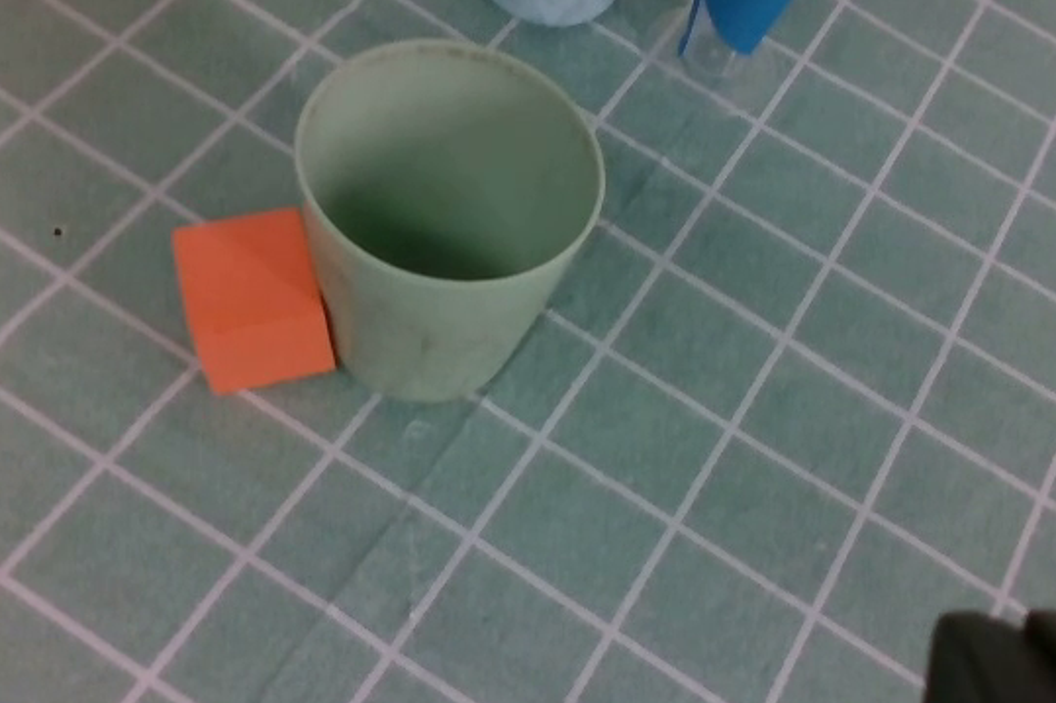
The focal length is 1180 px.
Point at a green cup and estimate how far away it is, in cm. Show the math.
Position in the image: (449, 161)
Opposite edges: (415, 42), (497, 371)
Size in the image = √((497 - 415)² + (371 - 42)²) = 339 px
Real size ≈ 9.7 cm
Depth = focal length · real size / size in the image = 1180 · 9.7 / 339 = 33.8 cm
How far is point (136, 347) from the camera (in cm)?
35.5
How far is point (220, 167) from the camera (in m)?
0.391
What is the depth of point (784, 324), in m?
0.408
